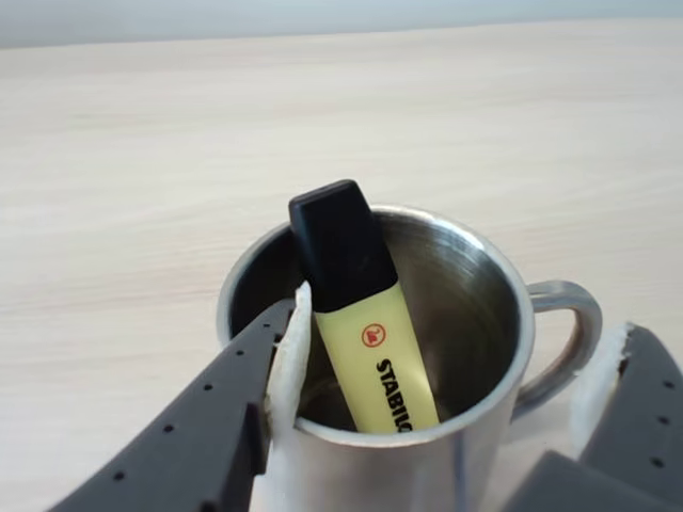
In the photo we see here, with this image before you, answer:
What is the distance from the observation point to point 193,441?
0.220 feet

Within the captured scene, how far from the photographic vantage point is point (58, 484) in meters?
0.192

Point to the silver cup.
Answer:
(480, 321)

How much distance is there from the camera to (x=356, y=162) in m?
0.311

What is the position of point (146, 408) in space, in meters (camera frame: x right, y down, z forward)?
(-0.094, 0.073, 0.213)

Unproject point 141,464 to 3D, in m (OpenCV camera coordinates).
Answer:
(-0.028, 0.031, 0.062)

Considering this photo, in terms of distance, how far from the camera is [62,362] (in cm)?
22.7

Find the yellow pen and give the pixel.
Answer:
[363, 321]

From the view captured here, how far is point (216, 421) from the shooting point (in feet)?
0.234

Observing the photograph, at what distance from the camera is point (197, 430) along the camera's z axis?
6.9cm

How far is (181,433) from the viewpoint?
6.8cm

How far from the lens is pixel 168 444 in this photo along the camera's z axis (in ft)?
0.216
